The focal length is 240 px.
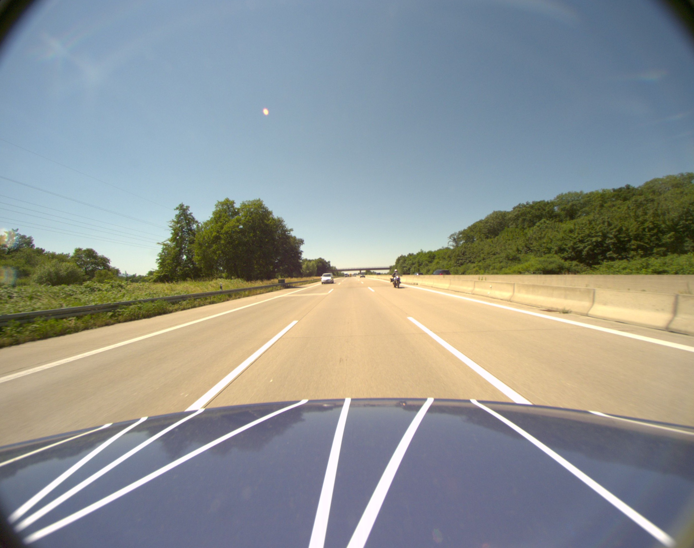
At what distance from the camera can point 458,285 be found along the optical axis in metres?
16.4

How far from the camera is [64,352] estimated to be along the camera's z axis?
5.93 metres

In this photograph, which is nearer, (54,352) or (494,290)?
(54,352)

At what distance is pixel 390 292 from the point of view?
19.3 metres

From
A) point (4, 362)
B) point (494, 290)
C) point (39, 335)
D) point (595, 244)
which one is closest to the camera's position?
point (4, 362)

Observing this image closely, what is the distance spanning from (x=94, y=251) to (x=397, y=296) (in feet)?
340

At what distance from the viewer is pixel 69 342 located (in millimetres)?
6903

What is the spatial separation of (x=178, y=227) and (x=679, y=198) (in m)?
81.7

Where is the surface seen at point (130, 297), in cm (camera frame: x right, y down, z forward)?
(-1015, 97, 1135)

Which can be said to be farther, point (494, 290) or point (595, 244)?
point (595, 244)

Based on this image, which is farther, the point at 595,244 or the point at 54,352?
the point at 595,244

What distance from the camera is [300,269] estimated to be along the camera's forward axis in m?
72.7

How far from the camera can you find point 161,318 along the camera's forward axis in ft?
35.6

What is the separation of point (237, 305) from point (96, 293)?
6.48m

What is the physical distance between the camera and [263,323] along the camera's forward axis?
28.1ft

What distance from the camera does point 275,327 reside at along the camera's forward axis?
7911 mm

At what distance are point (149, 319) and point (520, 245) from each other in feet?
205

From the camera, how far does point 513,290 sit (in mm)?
10830

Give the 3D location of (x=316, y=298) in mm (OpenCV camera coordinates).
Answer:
(-2253, 1520, 17232)

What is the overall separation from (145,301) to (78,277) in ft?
215

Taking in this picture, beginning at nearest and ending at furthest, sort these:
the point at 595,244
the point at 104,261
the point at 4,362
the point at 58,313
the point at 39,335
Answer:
the point at 4,362 < the point at 39,335 < the point at 58,313 < the point at 595,244 < the point at 104,261

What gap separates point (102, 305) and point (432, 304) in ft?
44.5

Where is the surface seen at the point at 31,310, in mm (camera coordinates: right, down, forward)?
(-10372, 1117, 7987)
